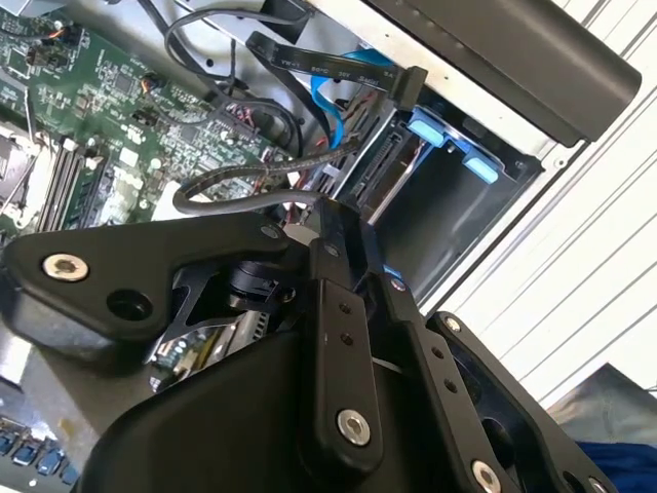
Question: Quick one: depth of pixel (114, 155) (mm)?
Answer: Looks like 336 mm.

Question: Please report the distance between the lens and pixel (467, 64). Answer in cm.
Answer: Approximately 15.6 cm.

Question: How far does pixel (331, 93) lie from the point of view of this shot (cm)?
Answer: It's 22.7 cm away.

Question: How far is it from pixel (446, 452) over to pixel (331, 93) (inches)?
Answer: Estimated: 7.8 in.

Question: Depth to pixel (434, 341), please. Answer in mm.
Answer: Depth: 98 mm.

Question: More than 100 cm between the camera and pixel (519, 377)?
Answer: Nope

